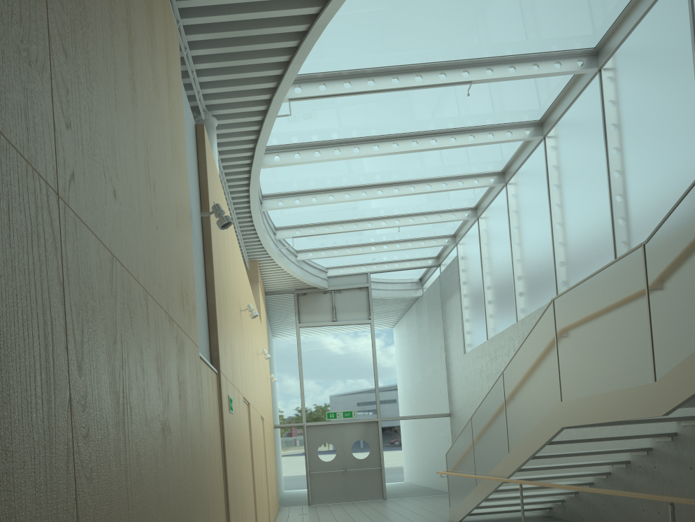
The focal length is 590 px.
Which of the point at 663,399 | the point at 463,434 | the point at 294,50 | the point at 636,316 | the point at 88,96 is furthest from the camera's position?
the point at 463,434

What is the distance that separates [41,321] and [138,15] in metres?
2.10

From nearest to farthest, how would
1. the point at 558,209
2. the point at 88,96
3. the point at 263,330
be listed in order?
the point at 88,96
the point at 558,209
the point at 263,330

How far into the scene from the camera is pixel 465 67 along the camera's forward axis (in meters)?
8.42

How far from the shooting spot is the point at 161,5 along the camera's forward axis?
12.8ft

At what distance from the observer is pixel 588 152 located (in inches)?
344

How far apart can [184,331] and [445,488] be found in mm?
13153

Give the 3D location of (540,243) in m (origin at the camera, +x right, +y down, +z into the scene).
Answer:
(3.14, -0.26, 10.15)

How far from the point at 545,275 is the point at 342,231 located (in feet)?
15.2

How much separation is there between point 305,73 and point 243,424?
4.28 meters

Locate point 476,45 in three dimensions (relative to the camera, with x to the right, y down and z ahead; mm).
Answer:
(1527, -2433, 8083)

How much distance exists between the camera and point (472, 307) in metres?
13.8

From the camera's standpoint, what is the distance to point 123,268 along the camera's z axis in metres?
2.26

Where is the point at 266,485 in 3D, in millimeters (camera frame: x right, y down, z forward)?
(-1462, 3873, 9963)

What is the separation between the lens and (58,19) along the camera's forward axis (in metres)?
1.94

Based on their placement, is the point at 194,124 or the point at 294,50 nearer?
the point at 194,124

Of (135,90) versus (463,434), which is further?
(463,434)

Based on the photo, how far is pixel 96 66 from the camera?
228 centimetres

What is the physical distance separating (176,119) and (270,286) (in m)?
11.7

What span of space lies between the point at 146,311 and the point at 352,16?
18.0ft

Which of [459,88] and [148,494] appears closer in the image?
[148,494]

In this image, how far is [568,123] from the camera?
9385 millimetres

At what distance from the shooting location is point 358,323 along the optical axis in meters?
16.0
